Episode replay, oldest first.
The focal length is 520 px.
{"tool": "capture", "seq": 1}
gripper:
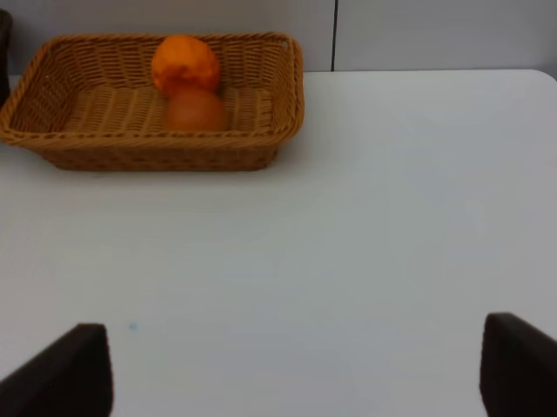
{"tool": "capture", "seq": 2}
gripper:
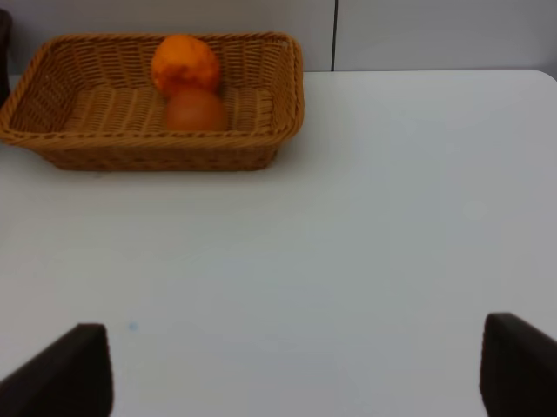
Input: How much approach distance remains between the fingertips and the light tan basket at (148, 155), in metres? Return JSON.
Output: {"answer_m": 0.401}
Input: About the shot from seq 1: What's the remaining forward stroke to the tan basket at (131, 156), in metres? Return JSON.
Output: {"answer_m": 0.403}
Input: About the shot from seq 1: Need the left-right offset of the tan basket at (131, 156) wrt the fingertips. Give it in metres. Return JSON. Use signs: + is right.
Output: {"right_m": -0.146}
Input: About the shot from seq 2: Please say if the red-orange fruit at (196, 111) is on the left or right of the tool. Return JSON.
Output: {"answer": "left"}
